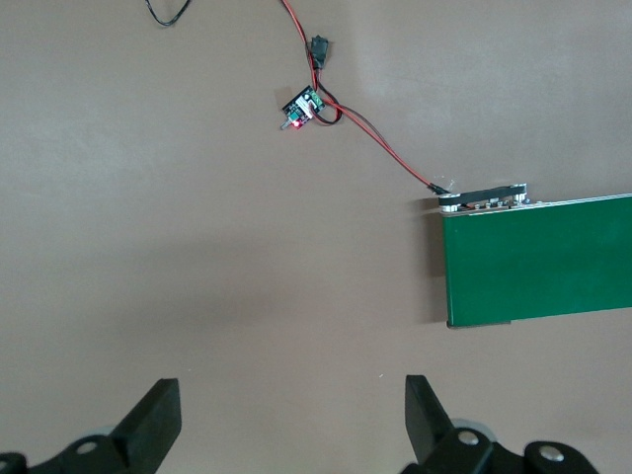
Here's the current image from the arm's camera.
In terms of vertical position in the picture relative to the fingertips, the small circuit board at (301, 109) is further up.
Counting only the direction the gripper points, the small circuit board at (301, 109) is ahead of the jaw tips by 37cm.
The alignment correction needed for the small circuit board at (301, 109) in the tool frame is 1cm left and 21cm up.
